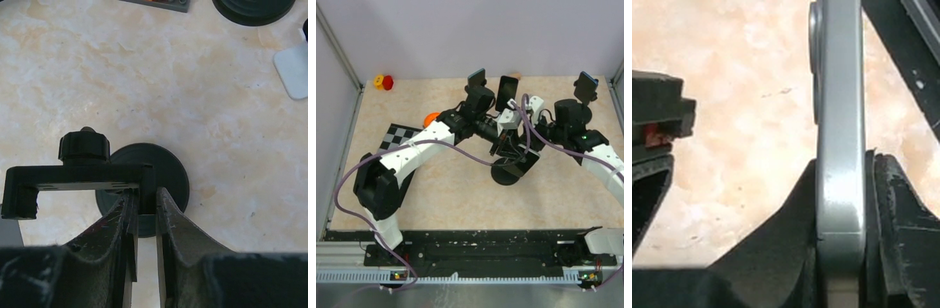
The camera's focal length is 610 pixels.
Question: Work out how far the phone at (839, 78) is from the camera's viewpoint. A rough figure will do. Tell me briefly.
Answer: Approximately 10 cm.

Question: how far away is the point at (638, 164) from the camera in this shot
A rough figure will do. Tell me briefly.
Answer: I'd estimate 16 cm.

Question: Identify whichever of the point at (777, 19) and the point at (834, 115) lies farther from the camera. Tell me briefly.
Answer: The point at (777, 19) is farther.

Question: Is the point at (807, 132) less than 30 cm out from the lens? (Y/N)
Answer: N

